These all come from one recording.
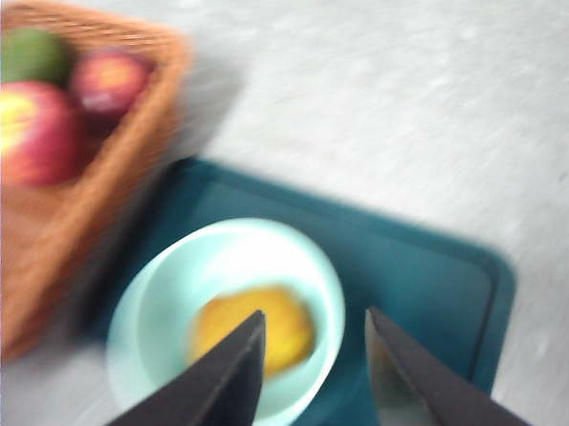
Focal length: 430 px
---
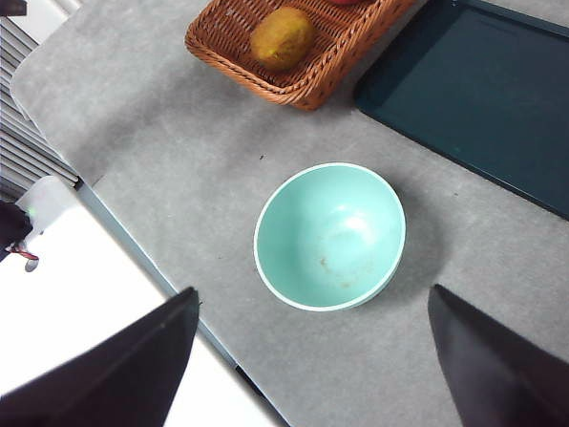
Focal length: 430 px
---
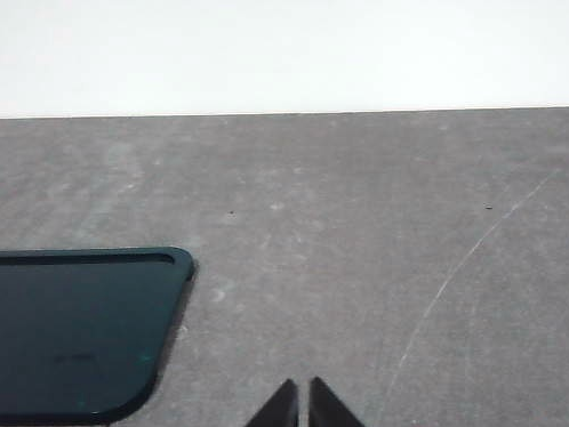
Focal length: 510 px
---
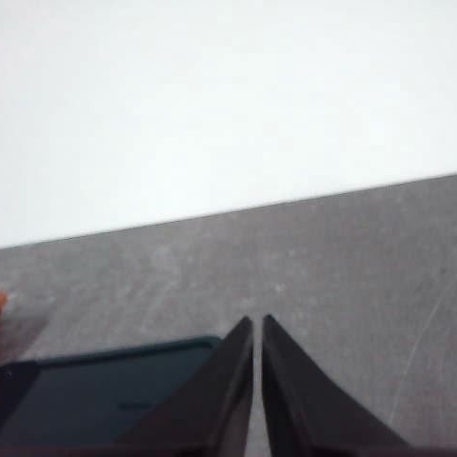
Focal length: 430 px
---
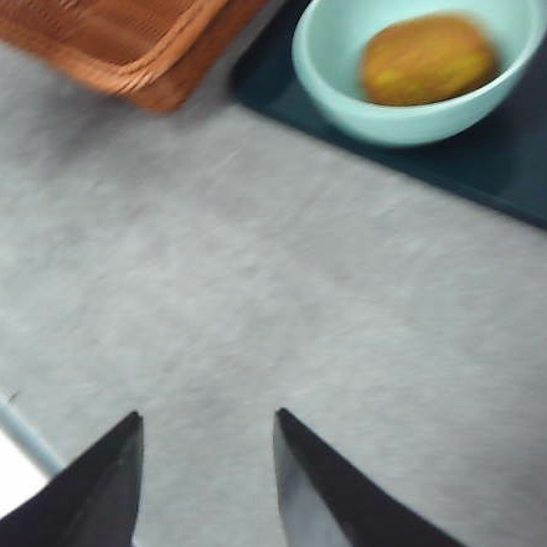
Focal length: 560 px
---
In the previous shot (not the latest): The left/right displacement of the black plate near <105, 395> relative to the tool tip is 141 mm to the left.
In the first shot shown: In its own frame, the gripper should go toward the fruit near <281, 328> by 19 mm to the left and 73 mm down.
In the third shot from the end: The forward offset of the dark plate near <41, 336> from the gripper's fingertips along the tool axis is 176 mm.
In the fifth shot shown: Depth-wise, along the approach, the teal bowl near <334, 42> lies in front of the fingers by 257 mm.
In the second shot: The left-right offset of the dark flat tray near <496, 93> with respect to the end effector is 164 mm to the right.
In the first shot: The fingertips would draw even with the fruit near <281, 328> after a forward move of 101 mm.
